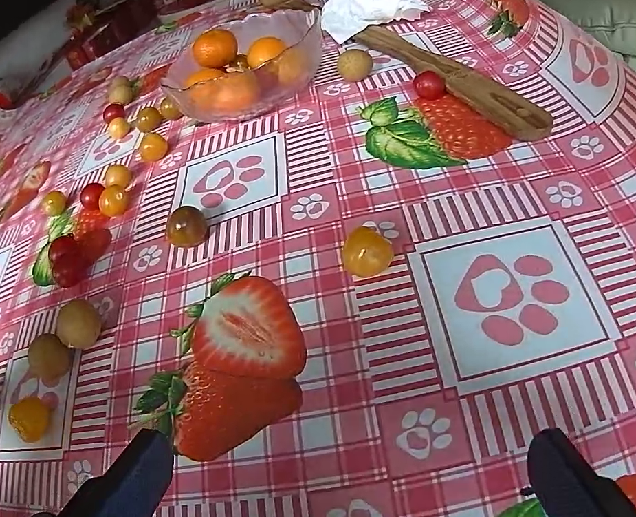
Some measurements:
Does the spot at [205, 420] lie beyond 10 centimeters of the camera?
yes
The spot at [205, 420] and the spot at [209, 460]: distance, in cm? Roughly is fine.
2 centimeters
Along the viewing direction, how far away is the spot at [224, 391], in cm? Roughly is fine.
17 centimeters
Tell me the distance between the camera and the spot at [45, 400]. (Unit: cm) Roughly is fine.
19 centimeters
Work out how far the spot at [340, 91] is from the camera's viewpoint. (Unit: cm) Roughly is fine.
29 centimeters
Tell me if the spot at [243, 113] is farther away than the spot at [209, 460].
yes
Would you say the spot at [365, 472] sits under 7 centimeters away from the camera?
no
